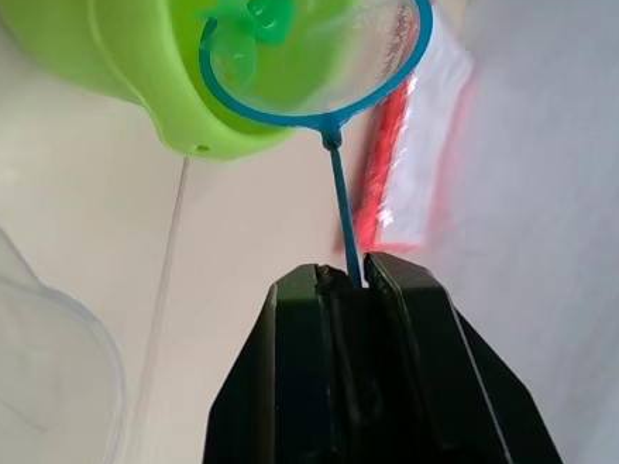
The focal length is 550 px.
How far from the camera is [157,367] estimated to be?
33.7 cm

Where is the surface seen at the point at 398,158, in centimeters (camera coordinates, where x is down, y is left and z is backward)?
(-6.4, -7.8, -49.1)

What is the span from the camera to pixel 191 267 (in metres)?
0.34

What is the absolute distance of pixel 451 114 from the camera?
596 millimetres

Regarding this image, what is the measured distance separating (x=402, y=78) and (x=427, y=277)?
0.350 ft

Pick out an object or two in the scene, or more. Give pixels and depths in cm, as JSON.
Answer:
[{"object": "green fish", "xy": [255, 11], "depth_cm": 17.6}]

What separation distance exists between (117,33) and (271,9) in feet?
0.16

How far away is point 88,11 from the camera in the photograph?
163 mm

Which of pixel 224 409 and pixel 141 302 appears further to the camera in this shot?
pixel 141 302

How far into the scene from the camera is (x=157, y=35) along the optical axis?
16.7 centimetres

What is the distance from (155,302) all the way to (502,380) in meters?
0.28

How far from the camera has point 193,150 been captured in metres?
0.19

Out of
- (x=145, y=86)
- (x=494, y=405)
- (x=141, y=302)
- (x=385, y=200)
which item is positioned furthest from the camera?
(x=385, y=200)

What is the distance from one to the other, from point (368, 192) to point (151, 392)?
24.2cm

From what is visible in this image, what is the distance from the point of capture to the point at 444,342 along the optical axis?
0.07 meters

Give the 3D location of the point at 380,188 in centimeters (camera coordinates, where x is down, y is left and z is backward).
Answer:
(-3.7, -6.0, -47.5)

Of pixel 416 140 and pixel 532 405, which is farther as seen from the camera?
pixel 416 140

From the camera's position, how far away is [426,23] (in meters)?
0.18
